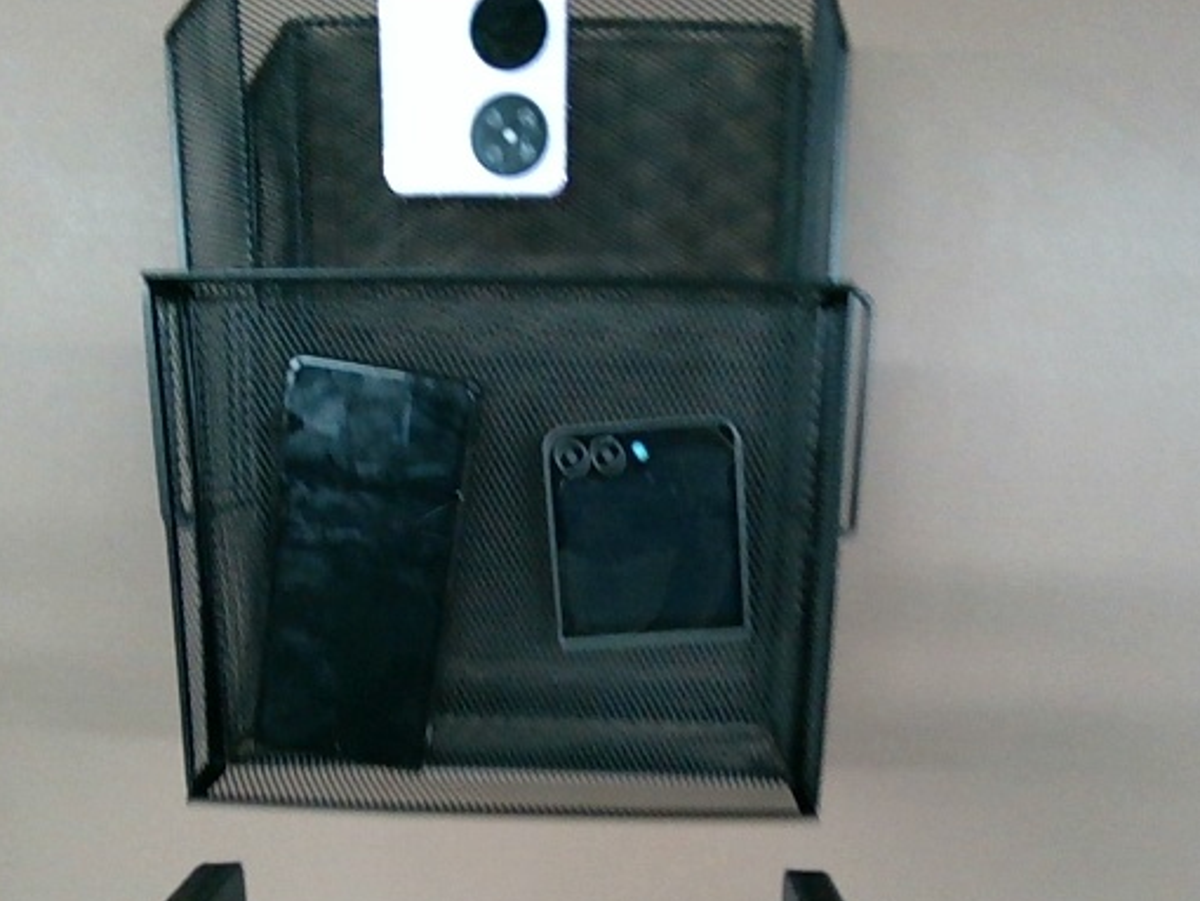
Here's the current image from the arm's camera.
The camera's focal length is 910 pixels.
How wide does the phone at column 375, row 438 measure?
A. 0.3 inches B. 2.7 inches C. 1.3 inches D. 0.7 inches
B.
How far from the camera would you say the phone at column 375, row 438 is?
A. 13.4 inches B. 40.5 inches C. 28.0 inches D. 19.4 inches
A.
